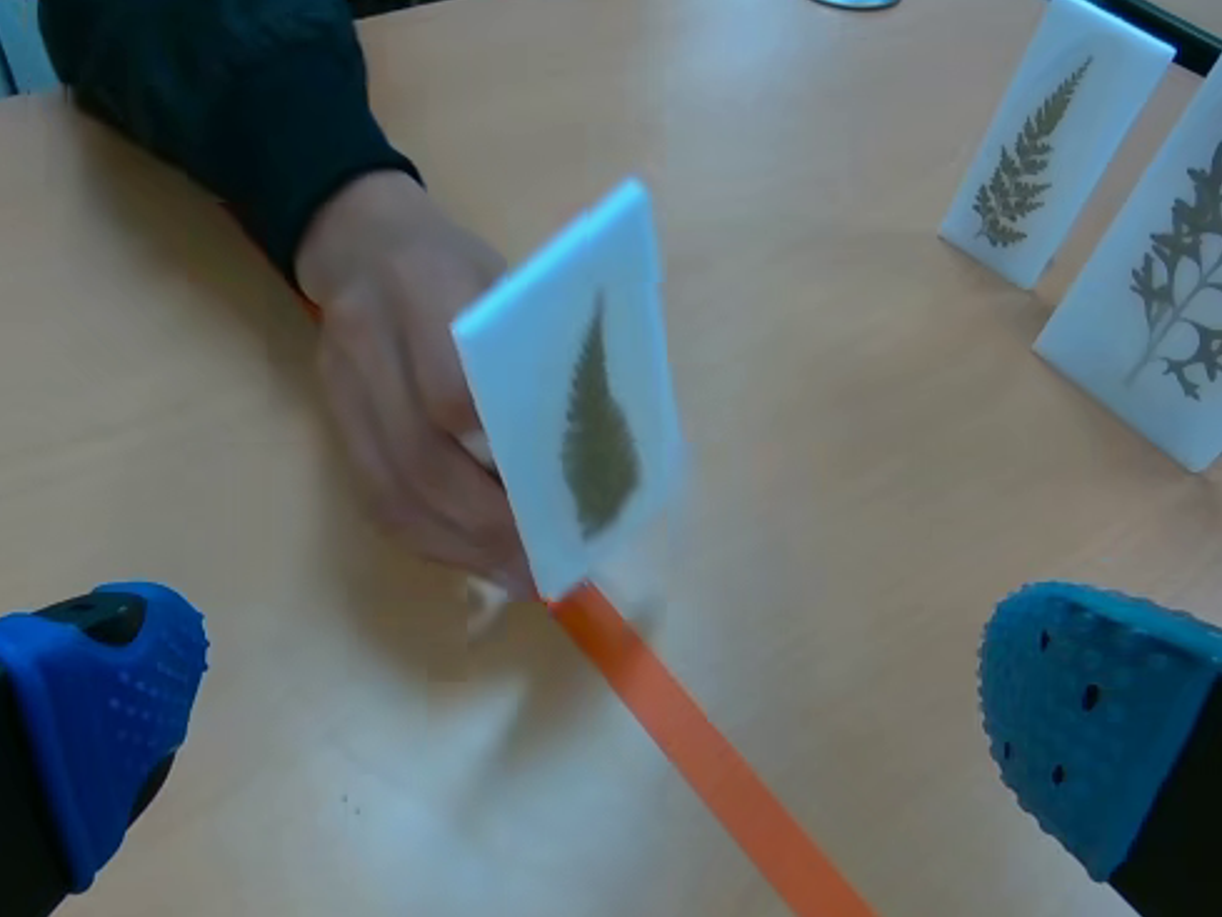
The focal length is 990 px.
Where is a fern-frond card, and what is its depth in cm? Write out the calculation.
Pixel: (1083, 86)
Edge pixels: (999, 114), (1102, 170)
Size in pixels = √((1102 - 999)² + (170 - 114)²) = 117 px
Actual size ≈ 5.2 cm
Distance from the camera = focal length · actual size / size in pixels = 990 · 5.2 / 117 = 44.0 cm
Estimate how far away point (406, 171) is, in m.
0.363
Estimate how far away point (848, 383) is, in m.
0.410
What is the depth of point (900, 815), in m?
0.295
